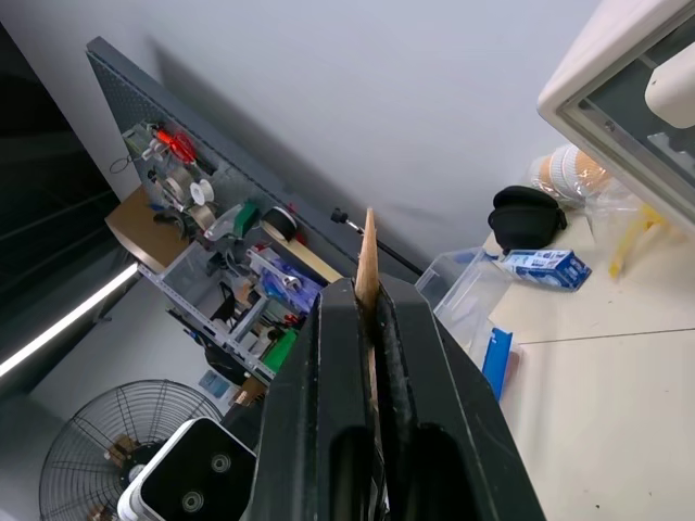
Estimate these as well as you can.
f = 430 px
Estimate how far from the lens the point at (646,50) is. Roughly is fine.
The camera sees the point at (646,50) at a depth of 24 centimetres.
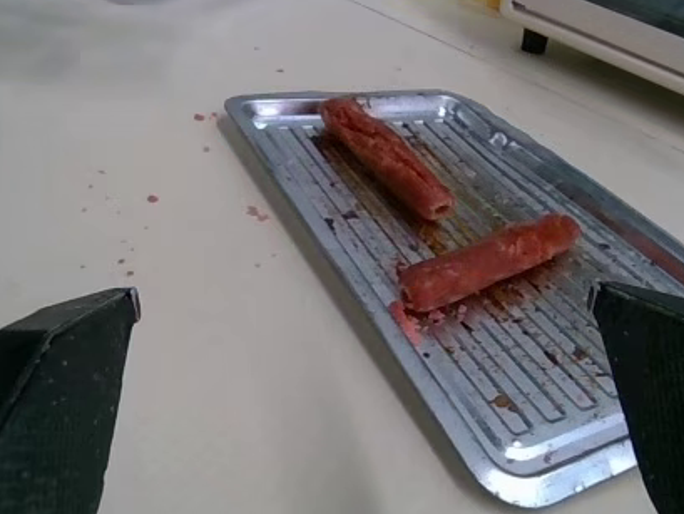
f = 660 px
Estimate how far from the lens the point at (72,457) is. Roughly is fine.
The camera sees the point at (72,457) at a depth of 8 centimetres.
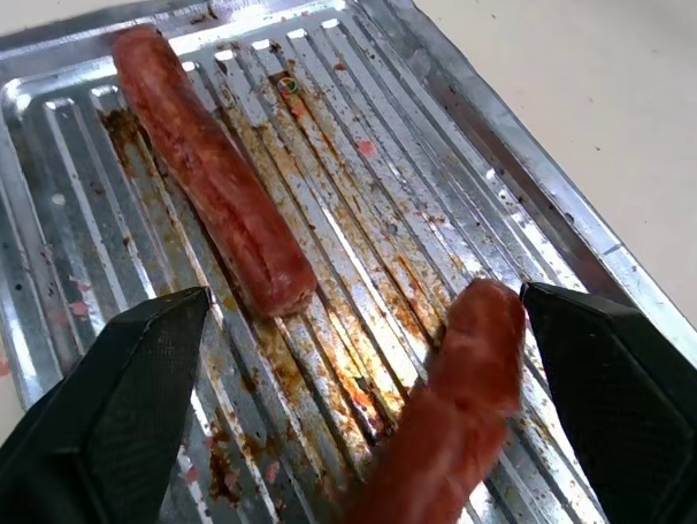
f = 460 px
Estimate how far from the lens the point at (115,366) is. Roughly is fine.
The camera sees the point at (115,366) at a depth of 6 centimetres.
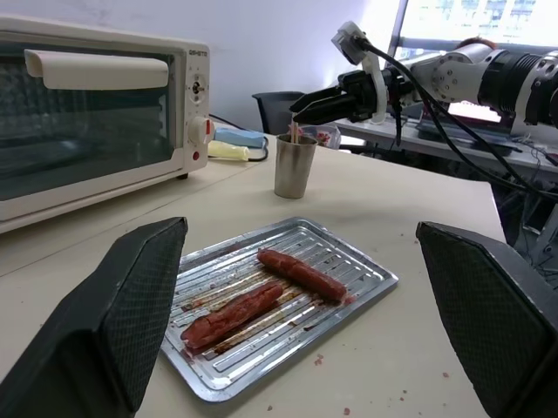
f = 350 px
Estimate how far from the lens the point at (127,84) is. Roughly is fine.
The camera sees the point at (127,84) at a depth of 32 centimetres.
